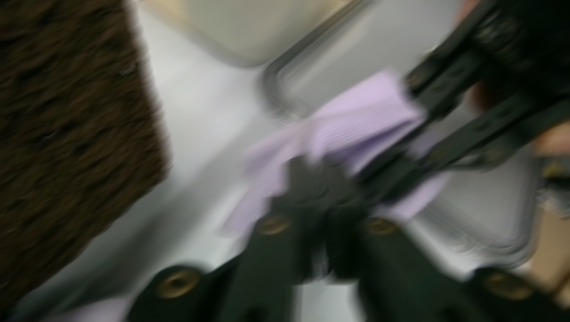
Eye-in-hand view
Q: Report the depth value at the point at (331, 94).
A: 8 inches.
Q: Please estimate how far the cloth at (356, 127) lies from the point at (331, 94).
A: 4 inches.
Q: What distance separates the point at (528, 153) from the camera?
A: 9 inches.
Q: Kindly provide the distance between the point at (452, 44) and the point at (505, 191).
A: 5 inches.
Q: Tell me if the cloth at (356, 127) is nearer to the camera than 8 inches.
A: Yep.
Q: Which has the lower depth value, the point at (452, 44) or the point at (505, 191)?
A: The point at (452, 44).
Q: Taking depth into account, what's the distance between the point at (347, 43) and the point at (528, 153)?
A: 6 inches.
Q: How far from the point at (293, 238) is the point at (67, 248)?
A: 4 inches.
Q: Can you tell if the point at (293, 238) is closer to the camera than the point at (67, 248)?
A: Yep.
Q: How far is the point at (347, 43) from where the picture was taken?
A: 10 inches.
